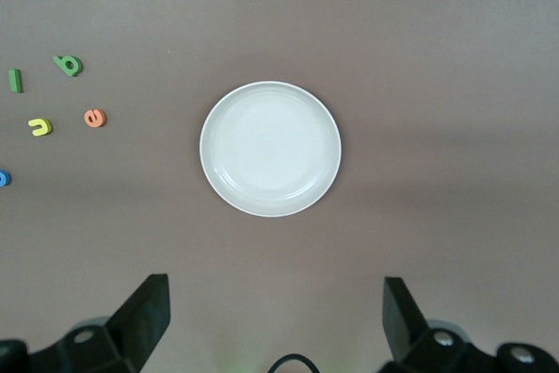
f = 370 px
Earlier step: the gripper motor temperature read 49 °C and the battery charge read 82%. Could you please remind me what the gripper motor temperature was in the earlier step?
The gripper motor temperature was 49 °C.
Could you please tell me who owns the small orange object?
I'm sorry, but I can't tell who owns it from the photo.
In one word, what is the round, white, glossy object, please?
Plate
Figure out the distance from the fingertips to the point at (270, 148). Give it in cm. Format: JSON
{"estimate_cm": 37.7}
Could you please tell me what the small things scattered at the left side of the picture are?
Colourful letter- or number-shaped pieces
